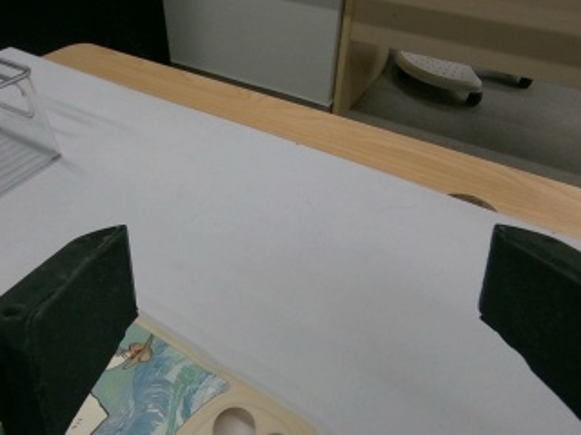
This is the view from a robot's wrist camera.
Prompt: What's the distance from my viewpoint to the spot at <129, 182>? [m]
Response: 0.301 meters

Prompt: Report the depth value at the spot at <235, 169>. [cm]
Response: 31.7 centimeters

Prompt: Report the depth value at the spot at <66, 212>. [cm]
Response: 27.3 centimeters

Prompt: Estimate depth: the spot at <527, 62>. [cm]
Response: 114.6 centimeters

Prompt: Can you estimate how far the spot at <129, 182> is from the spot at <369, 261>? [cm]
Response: 19.0 centimeters

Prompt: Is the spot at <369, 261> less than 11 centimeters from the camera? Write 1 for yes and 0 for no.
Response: 0

